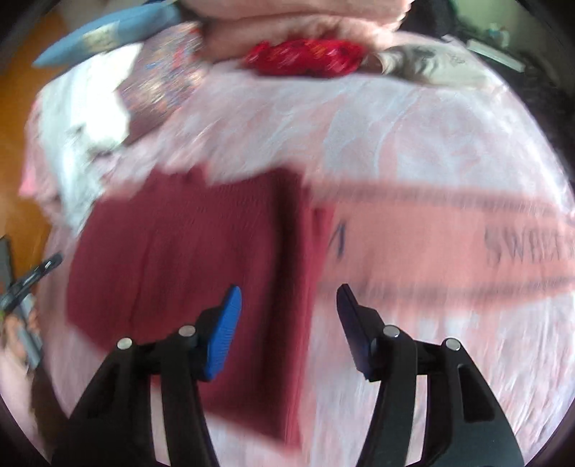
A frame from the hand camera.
* **viewer distance to the spot at (376, 280):** 201 millimeters
* **distance from the spot at (278, 142) to the spot at (470, 197):** 278 millimeters
* **measured distance the spot at (464, 168) to the spot at (373, 333):** 282 millimeters
* **measured depth of the spot at (186, 409):** 41 millimeters
* **the spot at (470, 197) range from camera:** 205 millimeters
* **the spot at (464, 168) camera depth:** 219 millimeters
* **foreground pick, the spot at (278, 142) vs the spot at (373, 333):** The spot at (373, 333)
* **the spot at (376, 280) → the spot at (186, 409) length:** 196 millimeters
